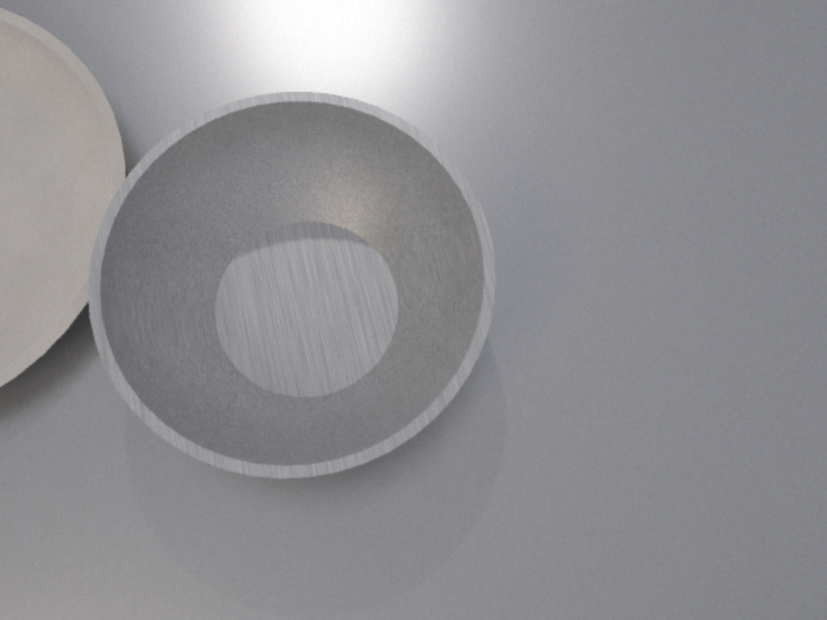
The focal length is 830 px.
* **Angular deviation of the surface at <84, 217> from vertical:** 65°
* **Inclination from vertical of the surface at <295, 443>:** 37°
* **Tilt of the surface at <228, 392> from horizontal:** 42°
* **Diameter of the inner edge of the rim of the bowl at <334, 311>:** 5 inches
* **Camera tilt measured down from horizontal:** 74°
